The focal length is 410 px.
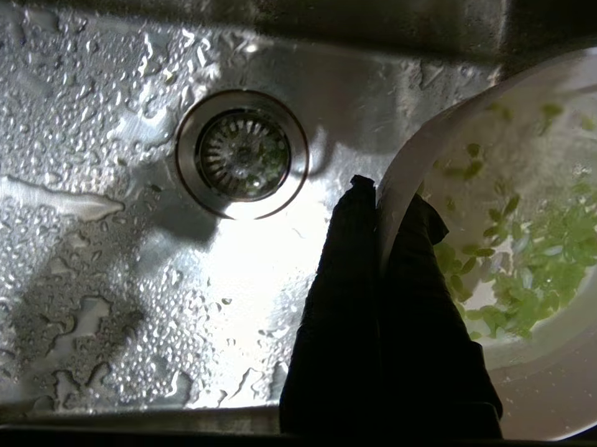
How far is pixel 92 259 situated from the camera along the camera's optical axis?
392mm

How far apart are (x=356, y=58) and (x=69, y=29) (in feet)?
0.77

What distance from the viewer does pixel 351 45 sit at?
356 mm

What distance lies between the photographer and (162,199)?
0.38 m

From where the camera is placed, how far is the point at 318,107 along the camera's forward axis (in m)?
0.37

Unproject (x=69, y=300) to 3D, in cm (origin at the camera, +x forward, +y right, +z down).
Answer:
(40.0, -21.5, 7.3)

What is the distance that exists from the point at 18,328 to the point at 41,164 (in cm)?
16.0

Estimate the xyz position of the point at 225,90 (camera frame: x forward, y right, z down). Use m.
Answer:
(0.361, -0.063, -0.116)

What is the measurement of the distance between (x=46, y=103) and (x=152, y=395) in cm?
29.6

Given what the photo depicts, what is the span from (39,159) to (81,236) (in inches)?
2.91

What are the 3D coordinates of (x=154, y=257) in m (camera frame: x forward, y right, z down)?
(0.396, -0.135, 0.032)

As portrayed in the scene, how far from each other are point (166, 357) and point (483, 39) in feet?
1.42

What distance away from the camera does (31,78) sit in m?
0.35

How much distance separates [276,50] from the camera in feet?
1.16

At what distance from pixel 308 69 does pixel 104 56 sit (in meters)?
0.17

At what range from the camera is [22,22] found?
1.101 feet

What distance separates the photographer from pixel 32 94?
13.78 inches

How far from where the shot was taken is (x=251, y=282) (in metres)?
0.41
